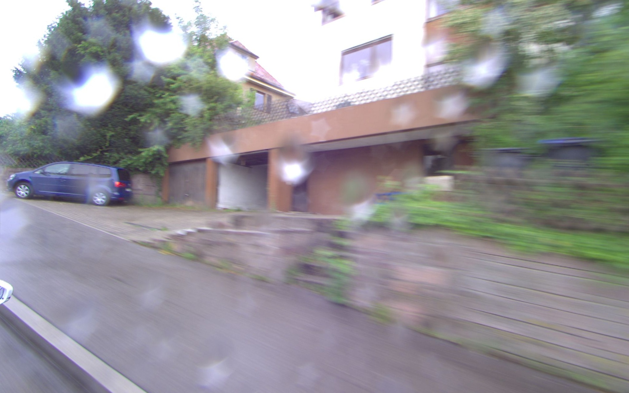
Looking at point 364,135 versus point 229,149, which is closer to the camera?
point 364,135

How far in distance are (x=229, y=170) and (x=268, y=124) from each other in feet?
12.2

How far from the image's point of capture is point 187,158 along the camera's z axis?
14.7 m

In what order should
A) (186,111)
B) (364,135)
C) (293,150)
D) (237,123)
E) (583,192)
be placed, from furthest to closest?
(186,111) → (237,123) → (293,150) → (364,135) → (583,192)

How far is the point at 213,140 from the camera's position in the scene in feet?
44.7

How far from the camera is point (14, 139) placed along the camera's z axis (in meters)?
14.7

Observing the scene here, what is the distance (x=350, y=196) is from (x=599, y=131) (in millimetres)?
8506

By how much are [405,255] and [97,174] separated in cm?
1376

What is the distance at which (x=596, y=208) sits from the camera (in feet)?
9.73

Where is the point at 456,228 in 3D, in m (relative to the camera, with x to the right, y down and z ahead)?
(1.51, 0.24, 3.47)

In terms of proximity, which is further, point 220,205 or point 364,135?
point 220,205

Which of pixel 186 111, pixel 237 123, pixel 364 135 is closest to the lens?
pixel 364 135

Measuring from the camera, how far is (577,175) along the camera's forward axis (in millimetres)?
3307

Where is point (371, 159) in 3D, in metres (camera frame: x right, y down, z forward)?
(1.92, -1.53, 11.20)

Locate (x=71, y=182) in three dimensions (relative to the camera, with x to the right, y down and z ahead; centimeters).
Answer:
(-968, -88, 1280)

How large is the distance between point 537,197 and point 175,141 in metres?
15.2

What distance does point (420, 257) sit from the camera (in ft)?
12.0

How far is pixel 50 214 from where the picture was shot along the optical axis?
9469 mm

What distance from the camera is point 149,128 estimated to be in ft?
49.8

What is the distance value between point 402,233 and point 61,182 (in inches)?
562

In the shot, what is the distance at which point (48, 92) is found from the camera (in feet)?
47.1

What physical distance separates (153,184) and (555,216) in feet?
53.5

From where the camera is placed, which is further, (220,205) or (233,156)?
(220,205)
